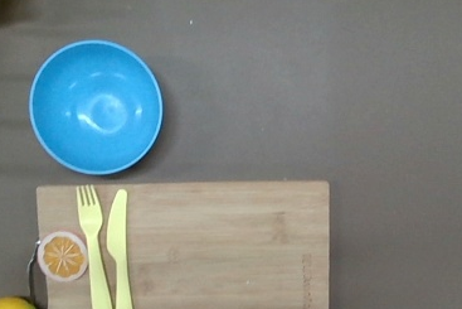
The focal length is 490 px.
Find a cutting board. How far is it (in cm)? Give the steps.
Pixel: (185, 281)
Endpoints: (46, 285), (327, 283)
Size in pixels = sqrt((327 - 46)**2 + (285 - 283)**2) = 281 px
Actual size ~ 32.3 cm
Distance = focal length * actual size / size in pixels = 490 * 32.3 / 281 = 56.3 cm
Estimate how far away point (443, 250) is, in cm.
58.7
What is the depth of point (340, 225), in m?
0.577
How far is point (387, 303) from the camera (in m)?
0.591
